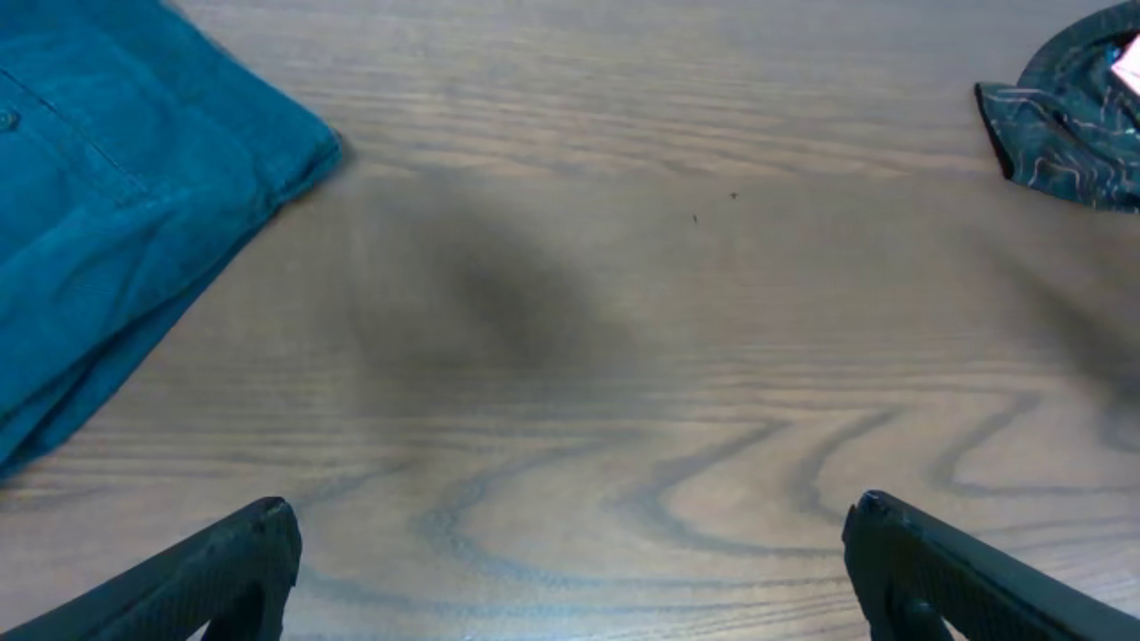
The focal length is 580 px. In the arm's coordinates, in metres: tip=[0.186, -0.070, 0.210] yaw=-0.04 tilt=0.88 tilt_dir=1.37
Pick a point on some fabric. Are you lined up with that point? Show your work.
Fabric: pixel (161, 150)
Where the gripper would land if it went straight down: (487, 556)
Offset right in the picture: about -0.179 m
Offset up in the picture: about 0.184 m
Picture right, in the arm's axes = (cos(yaw), sin(yaw)) = (cos(-0.04), sin(-0.04)) = (0.999, -0.040)
Picture up, in the arm's axes = (-sin(yaw), cos(yaw)) = (0.040, 0.999)
Move = offset right * picture right + offset up * picture up = -0.179 * (0.999, -0.040) + 0.184 * (0.040, 0.999) = (-0.171, 0.191) m
New position = tip + move = (0.186, -0.070) + (-0.171, 0.191) = (0.015, 0.121) m
Distance to move = sqrt((-0.171)^2 + 0.191^2) = 0.256 m
Lined up (within 0.02 m)? 0.256 >= 0.02, so no
